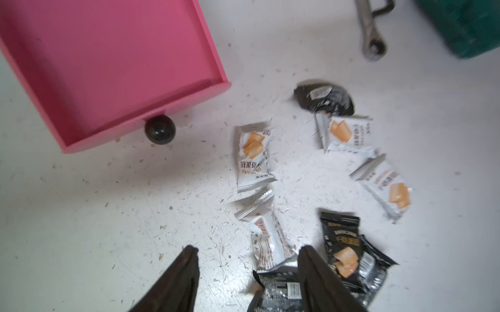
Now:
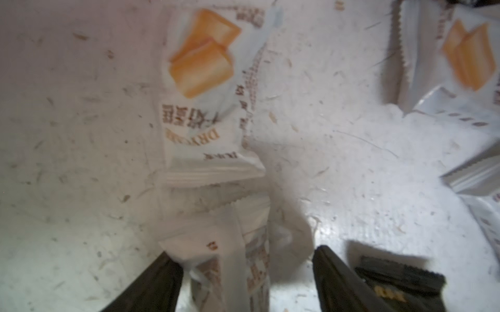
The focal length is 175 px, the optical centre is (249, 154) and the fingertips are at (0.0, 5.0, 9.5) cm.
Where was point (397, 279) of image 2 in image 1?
[338, 220]
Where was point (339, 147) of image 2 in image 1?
[304, 168]
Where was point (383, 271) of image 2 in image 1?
[332, 218]
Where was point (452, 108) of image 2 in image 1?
[341, 148]
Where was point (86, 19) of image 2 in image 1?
[204, 135]
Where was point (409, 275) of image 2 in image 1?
[343, 219]
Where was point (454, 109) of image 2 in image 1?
[342, 148]
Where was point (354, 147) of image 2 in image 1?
[310, 168]
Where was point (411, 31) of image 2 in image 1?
[321, 124]
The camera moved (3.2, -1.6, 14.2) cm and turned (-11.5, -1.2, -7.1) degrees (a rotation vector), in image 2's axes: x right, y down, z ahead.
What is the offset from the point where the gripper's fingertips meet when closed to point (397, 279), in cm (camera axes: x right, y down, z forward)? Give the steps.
Same point in image 1: (338, 220)
Lens distortion: small
Without the rotation = (338, 220) rotated by (11.5, 1.2, 7.1) degrees = (331, 193)
Disparity in y = 193 - 279 = -86 px
Pixels from centre = 193 - 154 = 39 px
Depth = (focal length * move down - pixels from centre * move ahead) / disparity = (175 * (-1.6) - 39 * 14.2) / (-86) = (-280 - 553.8) / (-86) = -833.8 / (-86) = 9.7 cm
Right of the camera ~ 8.2 cm
Down from the camera ~ 6.5 cm
From the fingertips = (right, down, depth) - fingertips = (8.2, 6.5, 9.7) - (0.0, 5.0, 9.5) = (8.2, 1.5, 0.2) cm
Is that point where the fingertips would close? no
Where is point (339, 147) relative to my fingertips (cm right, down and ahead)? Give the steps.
Same point in image 1: (304, 168)
Lens distortion: small
Without the rotation = (304, 168) rotated by (11.5, 1.2, 7.1) degrees = (308, 140)
Disparity in x = 308 - 339 = -31 px
Pixels from centre = 308 - 249 = 59 px
Depth = (focal length * move right - pixels from centre * move ahead) / disparity = (175 * 3.2 - 59 * 14.2) / (-31) = (560 - 837.8) / (-31) = -277.8 / (-31) = 9.0 cm
Right of the camera = (x - centre x) * depth / focal length = (339 - 249) * 9.0 / 175 = 4.6 cm
Down from the camera = (y - centre y) * depth / focal length = (147 - 154) * 9.0 / 175 = -0.4 cm
From the fingertips = (right, down, depth) - fingertips = (4.6, -0.4, 9.0) - (0.0, 5.0, 9.5) = (4.6, -5.4, -0.5) cm
Is that point where the fingertips would close? no
